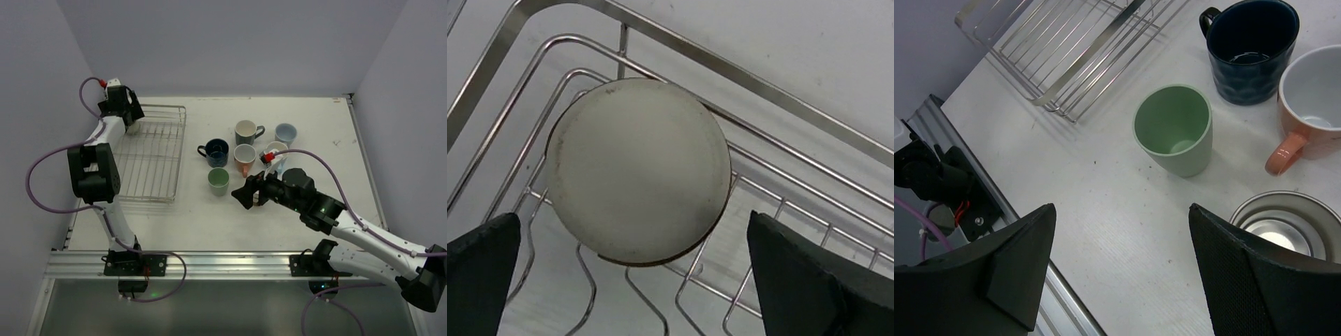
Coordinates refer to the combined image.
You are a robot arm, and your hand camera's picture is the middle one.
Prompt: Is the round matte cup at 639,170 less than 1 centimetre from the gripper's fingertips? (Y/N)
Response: N

